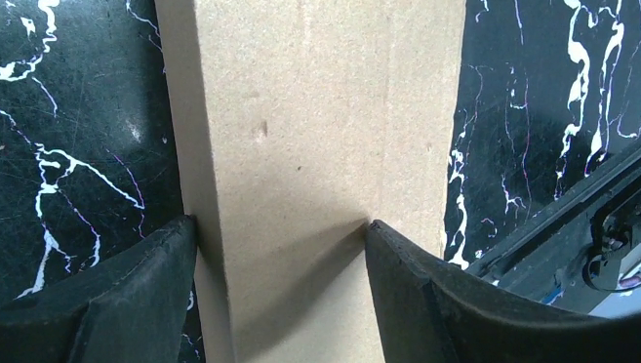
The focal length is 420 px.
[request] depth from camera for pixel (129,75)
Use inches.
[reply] ~5.4in
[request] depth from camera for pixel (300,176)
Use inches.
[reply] ~4.9in
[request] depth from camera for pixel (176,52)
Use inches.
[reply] ~4.6in
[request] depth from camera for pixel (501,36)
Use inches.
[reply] ~9.3in
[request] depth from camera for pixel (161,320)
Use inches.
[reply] ~4.1in
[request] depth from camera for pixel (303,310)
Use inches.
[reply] ~5.6in
